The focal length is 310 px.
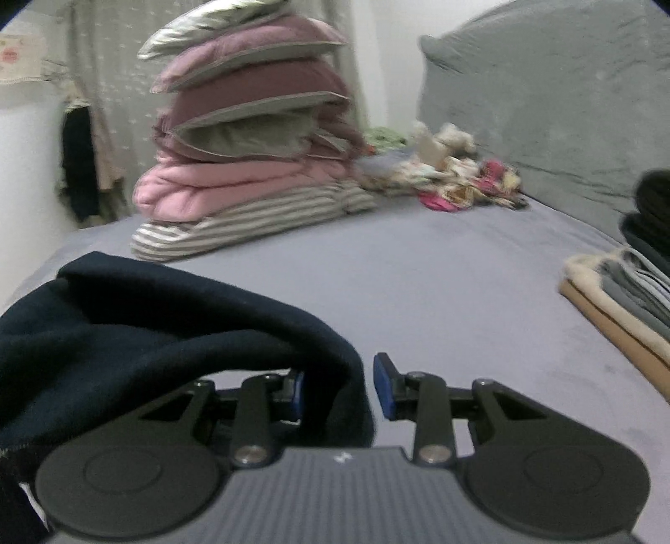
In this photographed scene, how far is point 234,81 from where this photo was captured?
0.534 metres

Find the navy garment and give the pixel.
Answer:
(168,335)

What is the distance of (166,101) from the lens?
70.30 inches

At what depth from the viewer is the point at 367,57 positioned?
2017mm

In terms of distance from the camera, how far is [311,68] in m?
0.559

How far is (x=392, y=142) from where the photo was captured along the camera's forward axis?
2.016 metres

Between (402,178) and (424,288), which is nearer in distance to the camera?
(424,288)

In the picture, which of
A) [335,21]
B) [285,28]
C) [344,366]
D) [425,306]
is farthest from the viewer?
[335,21]

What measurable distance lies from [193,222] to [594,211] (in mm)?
941

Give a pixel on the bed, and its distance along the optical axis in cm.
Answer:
[461,293], 42.3 cm

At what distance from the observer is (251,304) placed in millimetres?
116

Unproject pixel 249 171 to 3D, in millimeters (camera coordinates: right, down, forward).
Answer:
(-226, -283, 704)

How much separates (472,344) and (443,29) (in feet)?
5.456

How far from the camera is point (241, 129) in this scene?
2.232 ft

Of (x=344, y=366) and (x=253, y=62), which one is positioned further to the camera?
(x=253, y=62)

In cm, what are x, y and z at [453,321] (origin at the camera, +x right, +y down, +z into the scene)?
(14.1, 4.4, 37.6)

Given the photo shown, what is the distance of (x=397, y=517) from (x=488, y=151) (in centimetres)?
109.6

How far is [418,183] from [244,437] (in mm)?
839

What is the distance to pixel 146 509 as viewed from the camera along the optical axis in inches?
1.37
